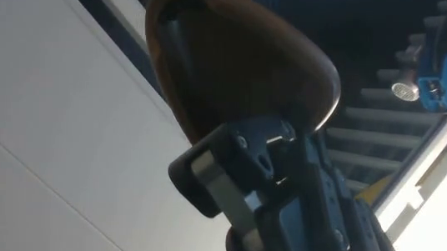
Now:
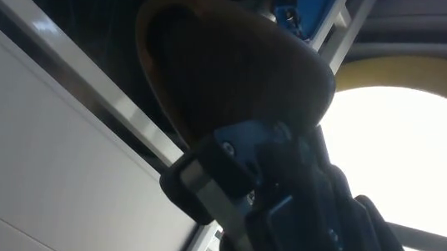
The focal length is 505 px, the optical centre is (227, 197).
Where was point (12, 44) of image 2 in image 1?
[156, 95]
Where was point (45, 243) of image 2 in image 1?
out of view
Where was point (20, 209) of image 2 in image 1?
[138, 242]
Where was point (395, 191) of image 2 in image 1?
out of view
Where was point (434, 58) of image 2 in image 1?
out of view
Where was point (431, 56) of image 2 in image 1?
out of view
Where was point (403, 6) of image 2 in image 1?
out of view
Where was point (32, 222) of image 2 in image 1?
out of view
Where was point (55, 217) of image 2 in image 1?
out of view
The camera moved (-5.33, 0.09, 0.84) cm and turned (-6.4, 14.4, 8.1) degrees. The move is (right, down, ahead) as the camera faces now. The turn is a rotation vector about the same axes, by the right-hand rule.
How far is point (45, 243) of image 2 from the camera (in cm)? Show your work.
In image 1: out of view, so can't triangulate
Depth ≈ 145.6 cm
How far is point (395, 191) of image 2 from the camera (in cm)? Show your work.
In image 1: out of view, so can't triangulate
Depth ≈ 251.4 cm
